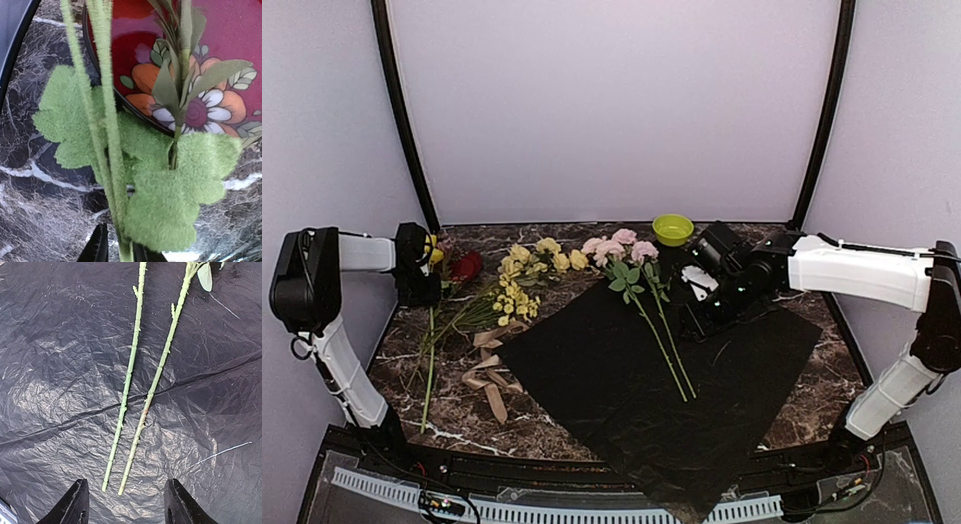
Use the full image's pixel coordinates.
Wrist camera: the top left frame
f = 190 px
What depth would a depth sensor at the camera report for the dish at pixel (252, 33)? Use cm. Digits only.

10.4

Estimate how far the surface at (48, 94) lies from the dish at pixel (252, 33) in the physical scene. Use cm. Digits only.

15.0

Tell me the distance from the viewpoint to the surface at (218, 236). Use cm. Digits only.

11.3

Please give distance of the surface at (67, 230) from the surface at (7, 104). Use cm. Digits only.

10.2

